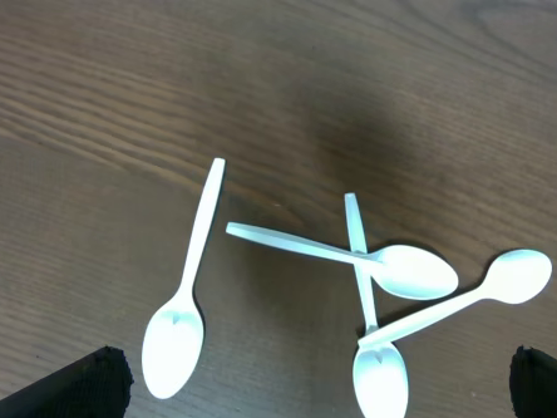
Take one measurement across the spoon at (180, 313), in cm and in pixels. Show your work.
Real span ~ 16.9 cm
Opposite edges: (157, 397), (224, 162)
Apparent span = sqrt((224 - 157)**2 + (397 - 162)**2) = 244 px
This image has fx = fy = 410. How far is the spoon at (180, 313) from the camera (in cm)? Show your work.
Depth = focal length * real span / apparent span = 410 * 16.9 / 244 = 28.4 cm
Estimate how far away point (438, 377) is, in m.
0.284
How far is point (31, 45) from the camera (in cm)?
32.1
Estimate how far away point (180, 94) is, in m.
0.323
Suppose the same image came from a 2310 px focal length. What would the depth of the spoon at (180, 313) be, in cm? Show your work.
Depth = focal length * real span / apparent span = 2310 * 16.9 / 244 = 160.0 cm
